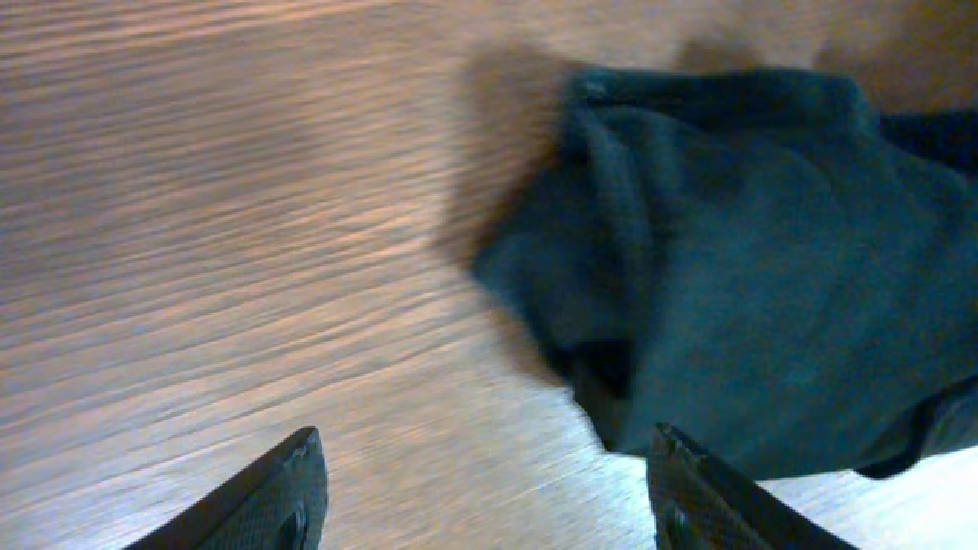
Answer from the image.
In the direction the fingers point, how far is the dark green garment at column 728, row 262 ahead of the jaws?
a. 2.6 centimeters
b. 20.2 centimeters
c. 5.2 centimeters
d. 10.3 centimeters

c.

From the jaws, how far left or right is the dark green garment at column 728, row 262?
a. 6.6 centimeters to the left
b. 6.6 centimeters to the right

b.

